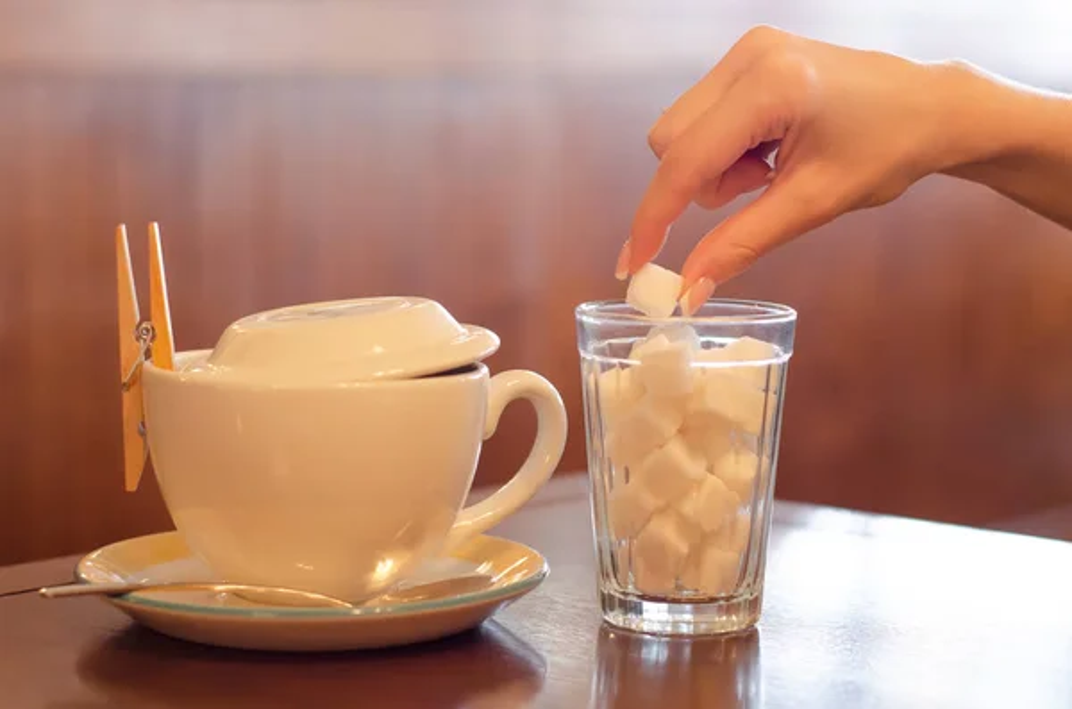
The camera's distance to the metal spoon seen at (277, 592) comes out to 65 cm.
From the viewpoint of this photo, the point at (374, 588) is 66 cm away.
The camera depth at the white cup seen at (335, 468) is 63 cm.
The picture puts the clear glass seen at (683, 461) at a depth of 65 cm.
In camera coordinates, the point at (631, 483) has a depth of 67 cm.
The real-world distance between the cup lid seen at (351, 340) and the wooden clothespin seen at (142, 343) is approximately 7 cm.
The z-distance from the camera to the wooden clothespin seen at (142, 343) is 67 cm.
